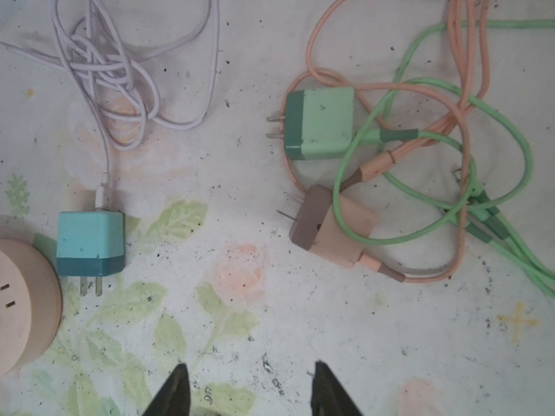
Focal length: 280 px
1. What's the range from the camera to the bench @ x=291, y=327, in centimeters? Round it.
About 21 centimeters
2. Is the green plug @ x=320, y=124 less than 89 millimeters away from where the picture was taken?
No
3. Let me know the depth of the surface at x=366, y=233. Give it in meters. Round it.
About 0.19 meters
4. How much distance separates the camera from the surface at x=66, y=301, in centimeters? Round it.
About 21 centimeters
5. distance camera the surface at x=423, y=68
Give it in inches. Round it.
About 9 inches
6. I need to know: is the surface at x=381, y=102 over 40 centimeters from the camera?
No
